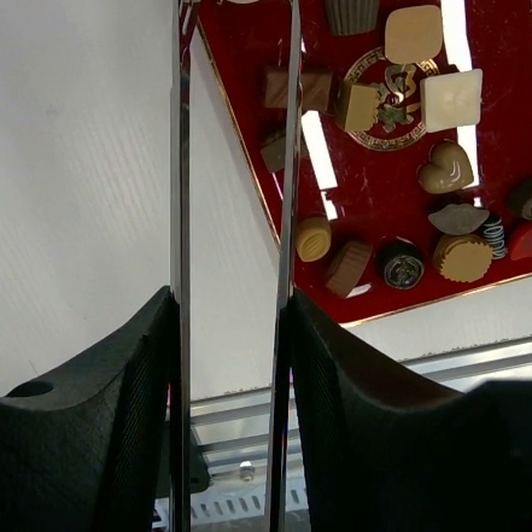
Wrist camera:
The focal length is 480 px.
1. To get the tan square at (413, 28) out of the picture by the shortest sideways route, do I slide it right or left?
Right
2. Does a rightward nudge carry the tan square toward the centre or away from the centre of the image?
Away from the centre
